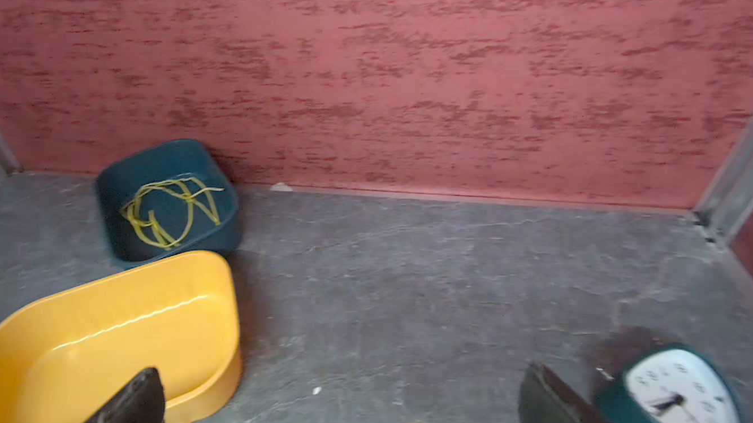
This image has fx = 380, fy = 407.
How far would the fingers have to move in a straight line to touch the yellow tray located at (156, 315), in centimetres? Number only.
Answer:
43.1
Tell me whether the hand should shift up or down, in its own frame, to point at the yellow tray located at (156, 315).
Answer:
down
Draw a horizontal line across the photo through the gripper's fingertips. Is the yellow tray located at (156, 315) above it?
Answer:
yes
